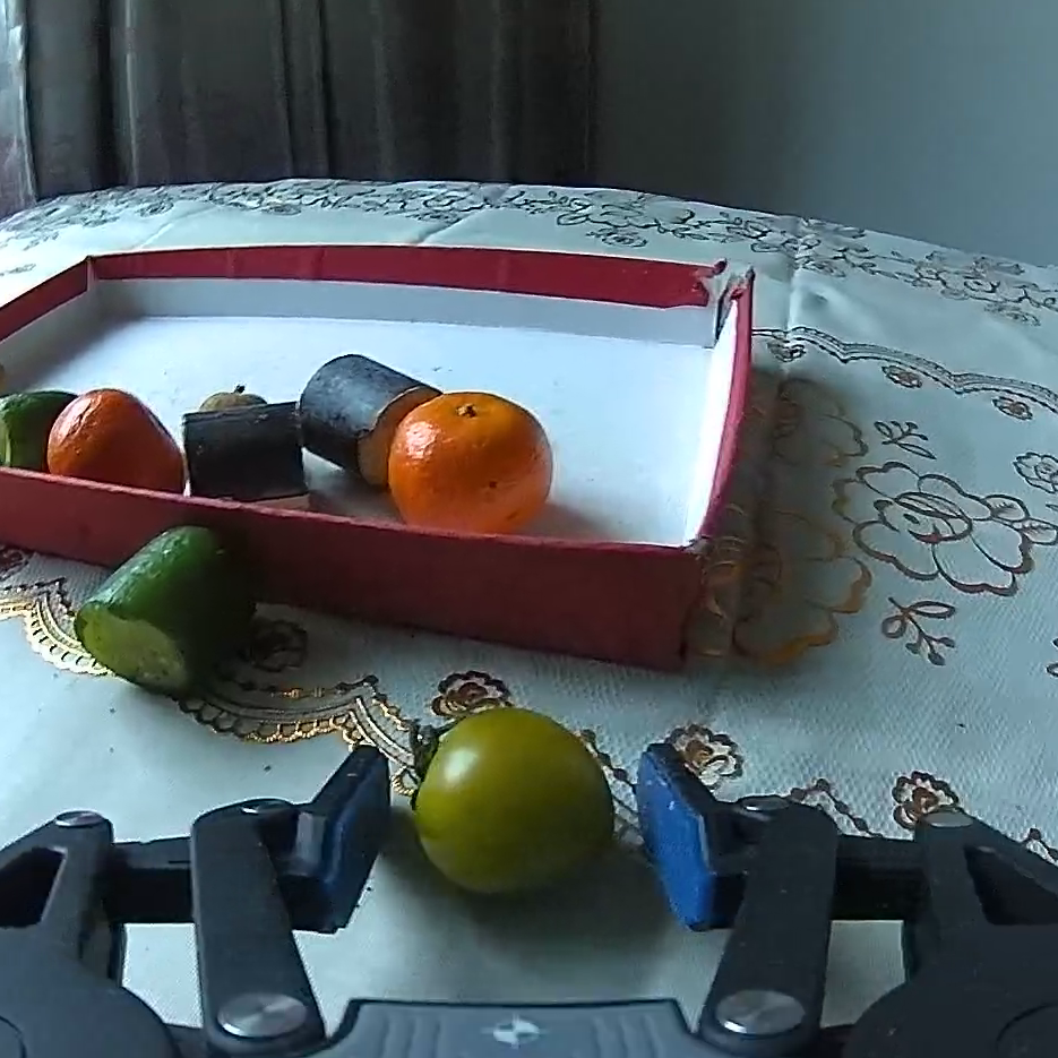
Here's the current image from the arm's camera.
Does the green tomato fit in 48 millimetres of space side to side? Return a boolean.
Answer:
true
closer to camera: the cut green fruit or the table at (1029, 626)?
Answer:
the cut green fruit
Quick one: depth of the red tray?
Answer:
190 millimetres
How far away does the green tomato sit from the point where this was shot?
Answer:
136 millimetres
